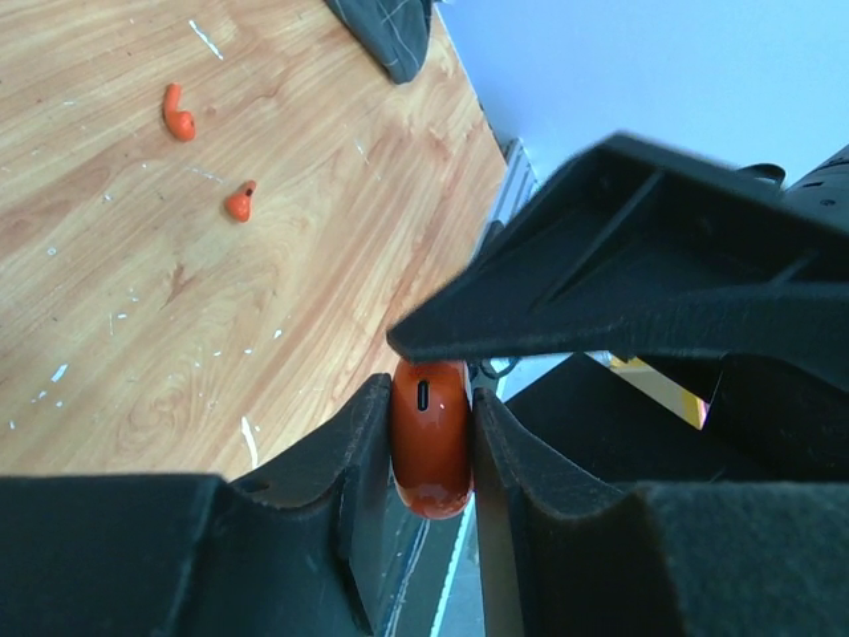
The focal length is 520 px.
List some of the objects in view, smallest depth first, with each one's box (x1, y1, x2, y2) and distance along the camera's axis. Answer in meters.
- small orange object: [163, 84, 196, 142], 0.283 m
- small orange object: [224, 180, 256, 223], 0.308 m

